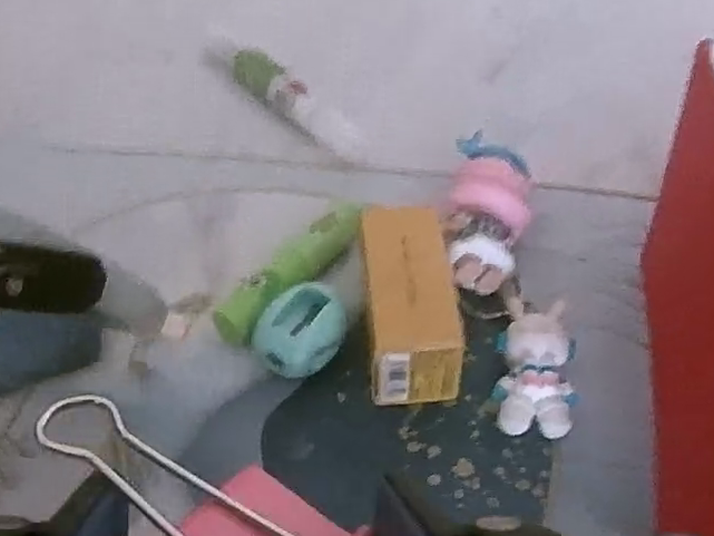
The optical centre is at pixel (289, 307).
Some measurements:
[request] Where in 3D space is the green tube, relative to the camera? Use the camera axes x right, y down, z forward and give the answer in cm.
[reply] [1.4, -1.4, 31.8]
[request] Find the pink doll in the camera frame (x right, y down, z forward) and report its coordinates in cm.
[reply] [9.1, -3.4, 31.6]
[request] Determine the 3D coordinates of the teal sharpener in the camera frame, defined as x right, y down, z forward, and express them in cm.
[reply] [1.5, 1.1, 29.6]
